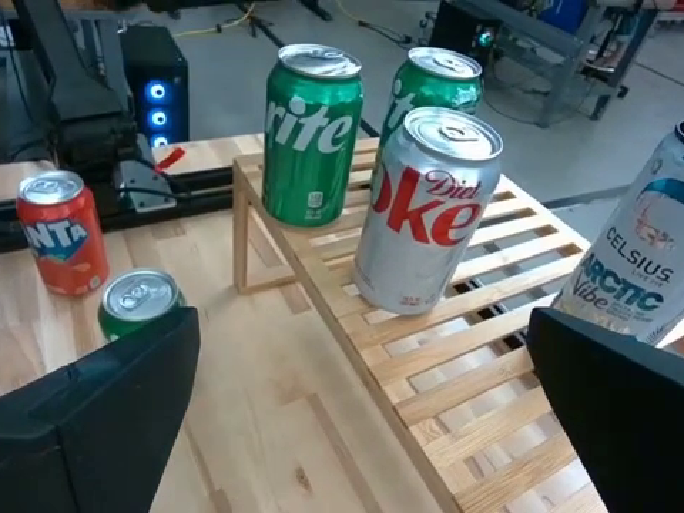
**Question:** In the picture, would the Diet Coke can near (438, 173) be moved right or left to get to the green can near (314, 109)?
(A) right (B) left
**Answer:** B

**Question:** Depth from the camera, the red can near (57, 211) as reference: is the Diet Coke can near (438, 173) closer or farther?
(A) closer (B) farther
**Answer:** A

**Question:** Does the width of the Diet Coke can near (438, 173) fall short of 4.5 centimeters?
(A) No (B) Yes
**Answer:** A

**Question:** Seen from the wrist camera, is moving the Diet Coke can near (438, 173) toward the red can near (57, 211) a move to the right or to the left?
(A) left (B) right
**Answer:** A

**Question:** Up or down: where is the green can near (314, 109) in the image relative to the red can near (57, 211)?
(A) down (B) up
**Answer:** B

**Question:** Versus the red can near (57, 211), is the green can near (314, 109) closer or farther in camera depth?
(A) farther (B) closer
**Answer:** B

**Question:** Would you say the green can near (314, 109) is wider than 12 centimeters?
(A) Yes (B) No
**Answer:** B

